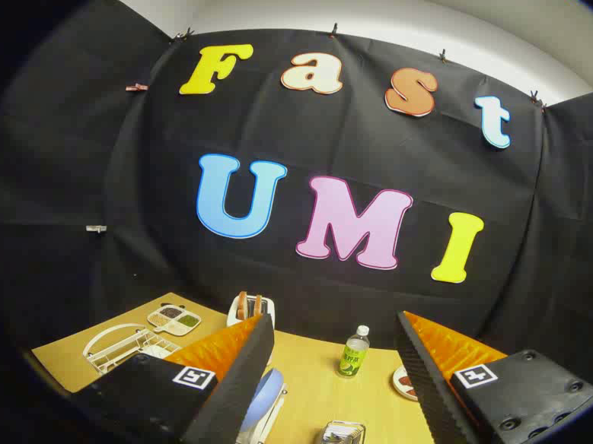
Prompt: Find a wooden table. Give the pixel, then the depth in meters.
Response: (317, 397), 0.45 meters

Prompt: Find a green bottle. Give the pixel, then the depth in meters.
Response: (354, 353), 0.51 meters

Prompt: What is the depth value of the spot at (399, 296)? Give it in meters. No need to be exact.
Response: approx. 0.79 meters

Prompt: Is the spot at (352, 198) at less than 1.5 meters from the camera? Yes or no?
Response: yes

